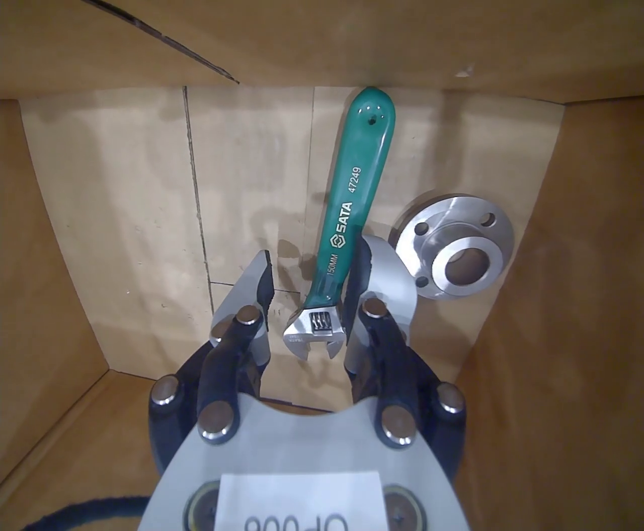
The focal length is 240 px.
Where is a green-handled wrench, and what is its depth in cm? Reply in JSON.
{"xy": [370, 122], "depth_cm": 9.7}
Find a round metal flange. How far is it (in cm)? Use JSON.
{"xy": [455, 244], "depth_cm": 9.9}
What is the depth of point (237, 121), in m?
0.115
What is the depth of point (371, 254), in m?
0.101
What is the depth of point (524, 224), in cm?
11.3
